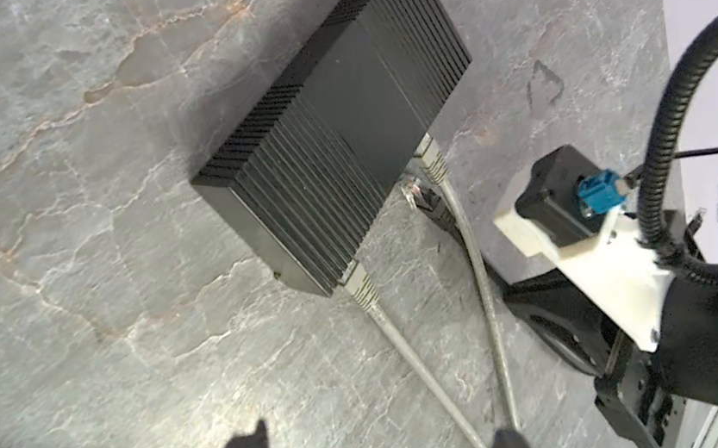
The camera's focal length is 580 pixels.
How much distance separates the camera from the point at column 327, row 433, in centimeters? 28.8 cm
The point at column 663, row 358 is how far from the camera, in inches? 11.2 in
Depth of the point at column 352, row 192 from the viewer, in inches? 9.8 in
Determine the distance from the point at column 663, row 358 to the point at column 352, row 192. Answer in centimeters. 16.7 cm
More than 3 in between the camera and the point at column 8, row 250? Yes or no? Yes
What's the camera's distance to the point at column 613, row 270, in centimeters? 26.8 cm
